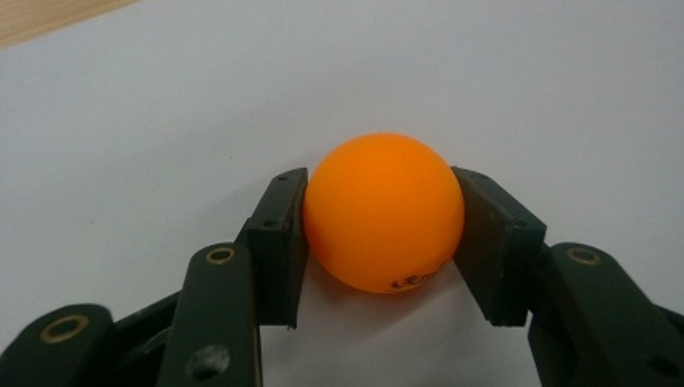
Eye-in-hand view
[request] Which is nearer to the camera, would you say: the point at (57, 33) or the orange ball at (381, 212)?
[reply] the orange ball at (381, 212)
